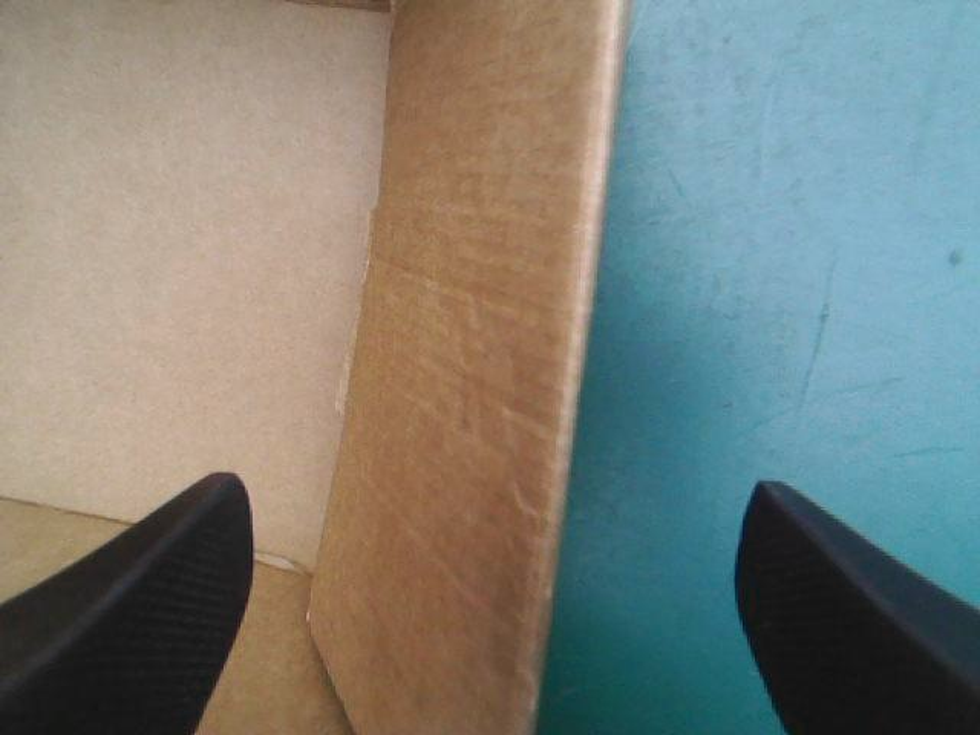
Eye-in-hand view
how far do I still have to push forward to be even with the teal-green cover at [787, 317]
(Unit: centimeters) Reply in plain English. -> 9.9 cm forward.
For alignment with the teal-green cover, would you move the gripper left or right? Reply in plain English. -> Easy: right.
